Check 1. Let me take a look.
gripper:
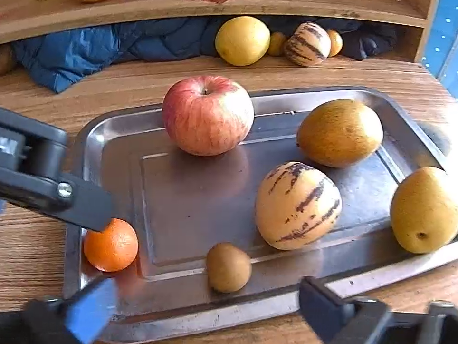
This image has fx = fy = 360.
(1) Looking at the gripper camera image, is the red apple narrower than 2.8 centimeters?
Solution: No.
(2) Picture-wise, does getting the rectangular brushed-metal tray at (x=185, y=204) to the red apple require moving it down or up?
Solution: Up.
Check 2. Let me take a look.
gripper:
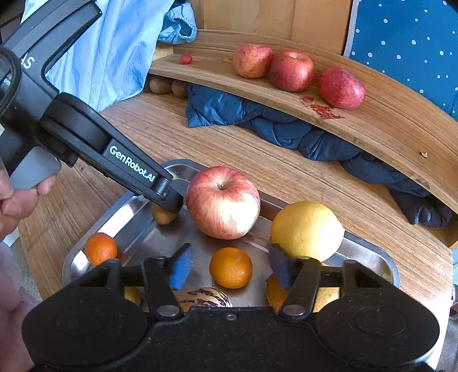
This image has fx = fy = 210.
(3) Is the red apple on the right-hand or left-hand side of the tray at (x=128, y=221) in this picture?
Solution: Right.
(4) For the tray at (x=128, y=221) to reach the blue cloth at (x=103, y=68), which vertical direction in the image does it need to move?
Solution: Up.
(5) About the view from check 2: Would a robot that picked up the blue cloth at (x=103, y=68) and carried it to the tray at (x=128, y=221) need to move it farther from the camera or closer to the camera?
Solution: Closer.
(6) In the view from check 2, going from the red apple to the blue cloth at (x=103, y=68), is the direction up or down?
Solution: Up.
